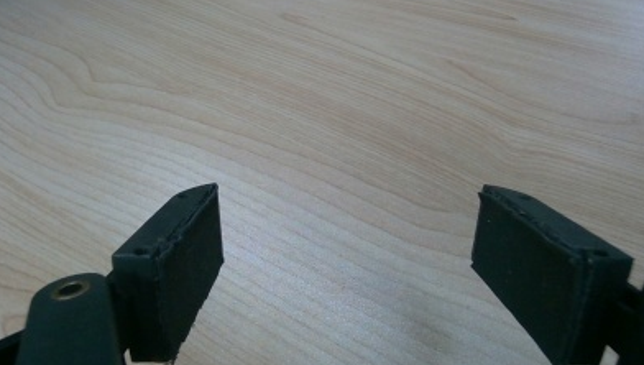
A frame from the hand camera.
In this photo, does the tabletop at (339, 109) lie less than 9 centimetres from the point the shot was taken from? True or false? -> False
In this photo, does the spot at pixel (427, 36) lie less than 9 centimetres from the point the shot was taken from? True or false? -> False
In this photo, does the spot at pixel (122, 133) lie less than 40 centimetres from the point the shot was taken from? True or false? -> True
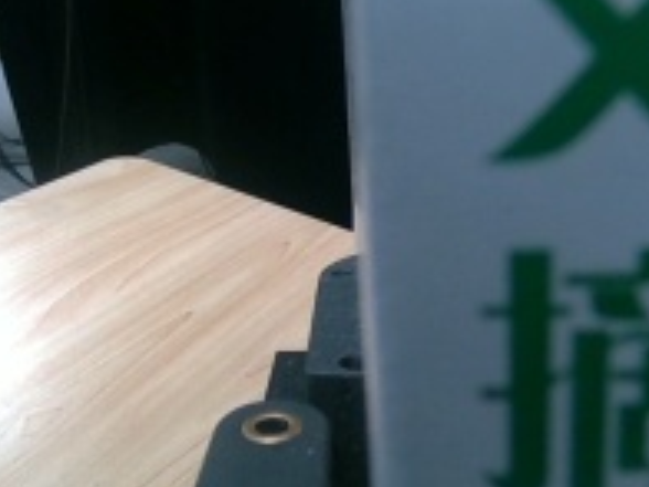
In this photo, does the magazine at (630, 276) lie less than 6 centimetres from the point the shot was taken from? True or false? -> True
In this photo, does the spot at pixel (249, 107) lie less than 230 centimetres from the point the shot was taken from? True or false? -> True
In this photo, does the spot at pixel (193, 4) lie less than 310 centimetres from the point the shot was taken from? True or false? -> True
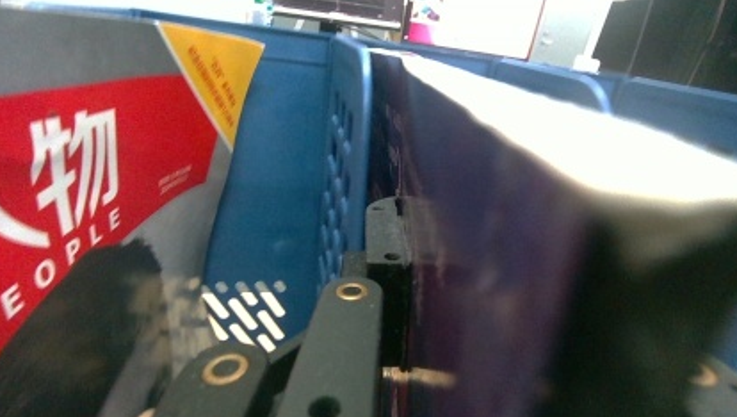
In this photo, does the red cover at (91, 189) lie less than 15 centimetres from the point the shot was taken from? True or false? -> True
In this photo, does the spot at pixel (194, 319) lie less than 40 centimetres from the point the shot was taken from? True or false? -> True
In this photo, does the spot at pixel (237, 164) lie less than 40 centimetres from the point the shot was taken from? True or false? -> True
